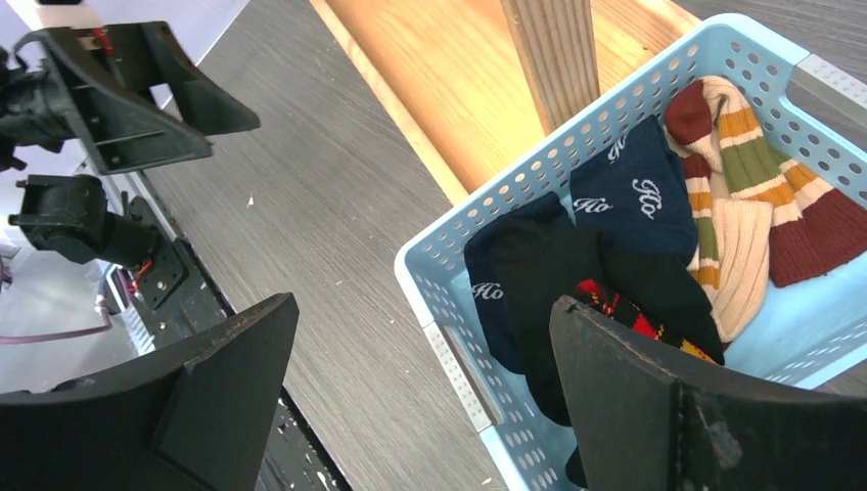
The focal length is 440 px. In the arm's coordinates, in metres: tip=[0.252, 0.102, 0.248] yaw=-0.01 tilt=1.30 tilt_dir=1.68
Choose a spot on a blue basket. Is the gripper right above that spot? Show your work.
Blue basket: at (802, 342)
Going straight down, the gripper lands at: (531, 376)
Offset right in the picture ≈ 0.174 m
Offset up in the picture ≈ 0.015 m
Picture right, in the arm's axes = (cos(yaw), sin(yaw)) = (cos(-0.01), sin(-0.01)) = (1.000, -0.010)
Picture up, in the arm's axes = (-sin(yaw), cos(yaw)) = (0.010, 1.000)
Move = offset right × picture right + offset up × picture up = 0.174 × (1.000, -0.010) + 0.015 × (0.010, 1.000) = (0.174, 0.013) m
Target = tip + move = (0.252, 0.102) + (0.174, 0.013) = (0.426, 0.115) m
Distance to move = √(0.174² + 0.013²) = 0.174 m
Lined up (within 0.02 m)? 0.174 ≥ 0.02, so no
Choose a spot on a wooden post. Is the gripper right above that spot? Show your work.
Wooden post: at (549, 23)
Going straight down, the gripper lands at: (531, 376)
Offset right in the picture ≈ 0.053 m
Offset up in the picture ≈ 0.180 m
Picture right, in the arm's axes = (cos(yaw), sin(yaw)) = (cos(-0.01), sin(-0.01)) = (1.000, -0.010)
Picture up, in the arm's axes = (-sin(yaw), cos(yaw)) = (0.010, 1.000)
Move = offset right × picture right + offset up × picture up = 0.053 × (1.000, -0.010) + 0.180 × (0.010, 1.000) = (0.055, 0.179) m
Target = tip + move = (0.252, 0.102) + (0.055, 0.179) = (0.307, 0.281) m
Distance to move = √(0.055² + 0.179²) = 0.187 m
Lined up (within 0.02 m)? 0.187 ≥ 0.02, so no
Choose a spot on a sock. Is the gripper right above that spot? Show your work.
Sock: at (546, 255)
Going straight down, the gripper lands at: (531, 376)
Offset right in the picture ≈ 0.022 m
Offset up in the picture ≈ 0.087 m
Picture right, in the arm's axes = (cos(yaw), sin(yaw)) = (cos(-0.01), sin(-0.01)) = (1.000, -0.010)
Picture up, in the arm's axes = (-sin(yaw), cos(yaw)) = (0.010, 1.000)
Move = offset right × picture right + offset up × picture up = 0.022 × (1.000, -0.010) + 0.087 × (0.010, 1.000) = (0.023, 0.087) m
Target = tip + move = (0.252, 0.102) + (0.023, 0.087) = (0.275, 0.189) m
Distance to move = √(0.023² + 0.087²) = 0.090 m
Lined up (within 0.02 m)? 0.090 ≥ 0.02, so no
